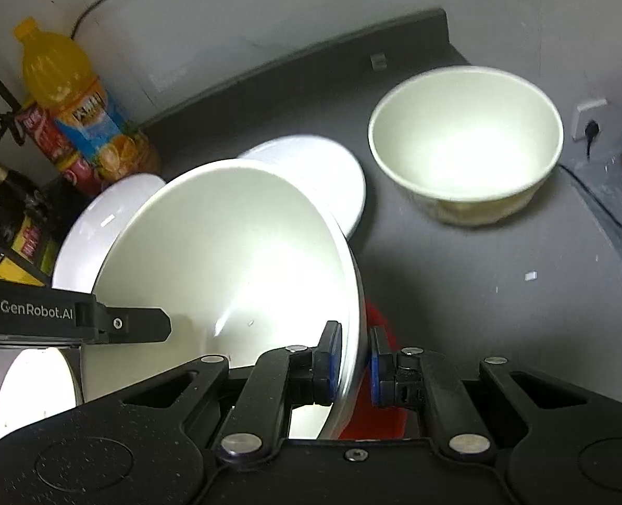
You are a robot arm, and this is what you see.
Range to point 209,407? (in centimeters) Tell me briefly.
Point 209,407 appears at a camera distance of 7.6 cm.
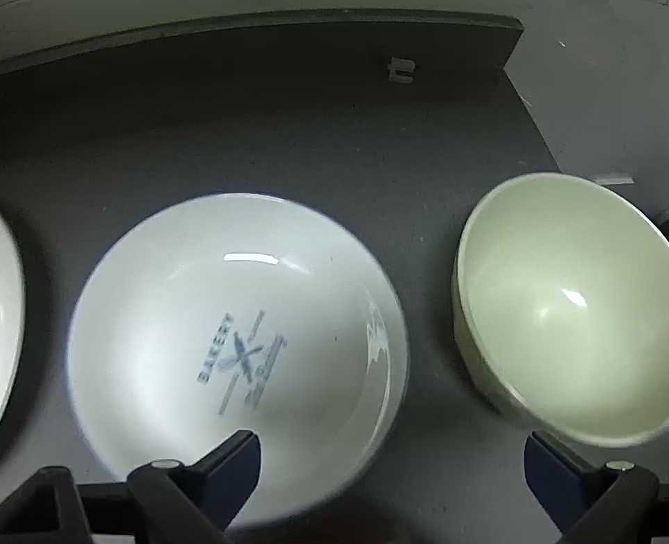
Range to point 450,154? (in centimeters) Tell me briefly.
Point 450,154 appears at a camera distance of 35.6 cm.
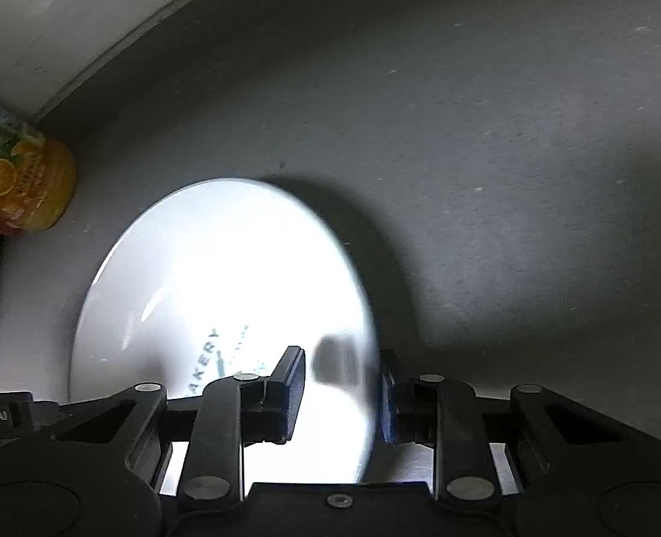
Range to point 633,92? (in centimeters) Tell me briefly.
Point 633,92 appears at a camera distance of 14.9 cm.
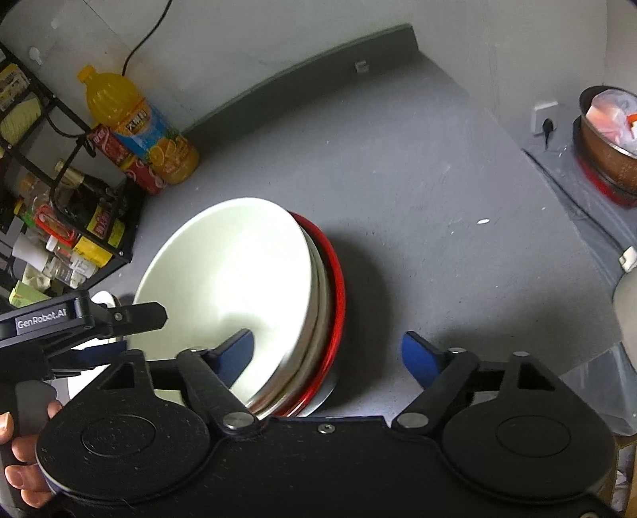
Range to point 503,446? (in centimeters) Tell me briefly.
Point 503,446 appears at a camera distance of 4.3 cm.
